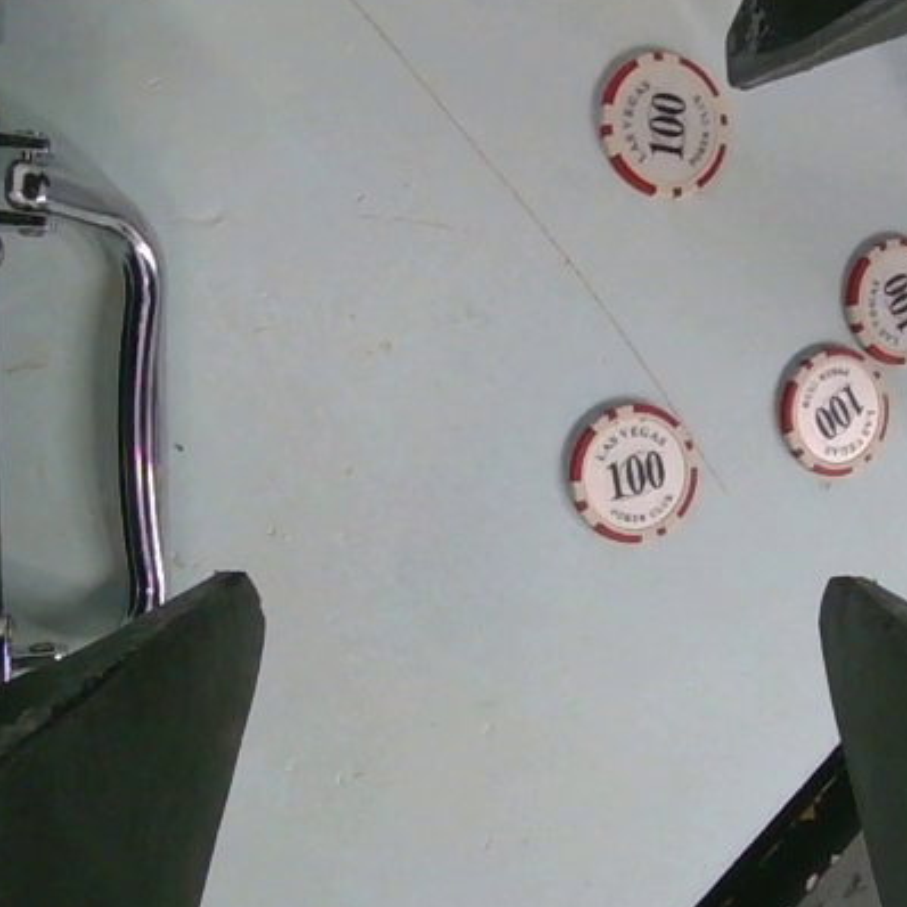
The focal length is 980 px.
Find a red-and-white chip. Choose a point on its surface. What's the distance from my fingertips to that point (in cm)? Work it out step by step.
Where the fingertips would meet: pixel (531, 598), depth ≈ 14.9 cm
Red-and-white chip: pixel (664, 112), depth ≈ 27.6 cm
Forward = object depth - fingertip depth = 27.6 - 14.9 = 12.7 cm
Right of the fingertips ≈ 3.5 cm
Down from the fingertips ≈ -12.2 cm
Total distance = √(forward² + right² + down²) = √(12.7² + 3.5² + (-12.2)²) = 18.0 cm
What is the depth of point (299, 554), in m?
0.250
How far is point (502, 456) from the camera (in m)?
0.269
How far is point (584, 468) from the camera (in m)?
0.277
